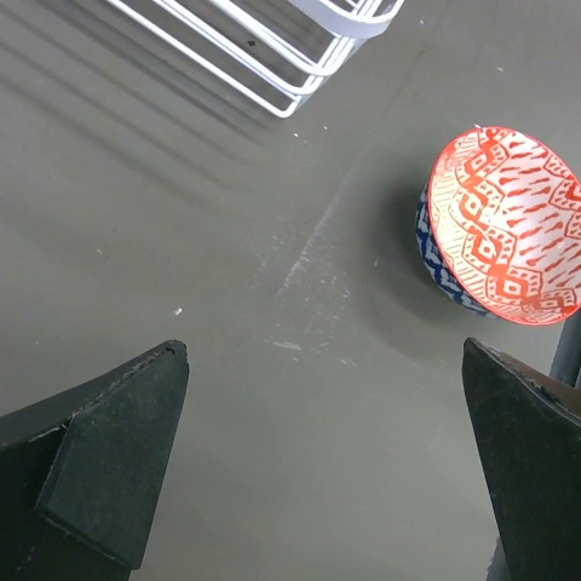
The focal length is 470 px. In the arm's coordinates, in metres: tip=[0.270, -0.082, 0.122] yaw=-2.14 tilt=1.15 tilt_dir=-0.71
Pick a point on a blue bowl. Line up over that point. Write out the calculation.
Blue bowl: pixel (436, 265)
Spot straight below the gripper: (263, 378)
Gap right in the picture ≈ 0.084 m
Gap up in the picture ≈ 0.058 m
Picture right, in the arm's axes = (cos(yaw), sin(yaw)) = (cos(-2.14), sin(-2.14)) = (-0.539, -0.842)
Picture up, in the arm's axes = (-sin(yaw), cos(yaw)) = (0.842, -0.539)
Move = gap right × picture right + gap up × picture up = 0.084 × (-0.539, -0.842) + 0.058 × (0.842, -0.539) = (0.004, -0.102) m
New position = tip + move = (0.270, -0.082) + (0.004, -0.102) = (0.274, -0.184) m
Distance to move = √(0.004² + (-0.102)²) = 0.102 m
Lined up already (within 0.02 m)? 0.102 ≥ 0.02, so no
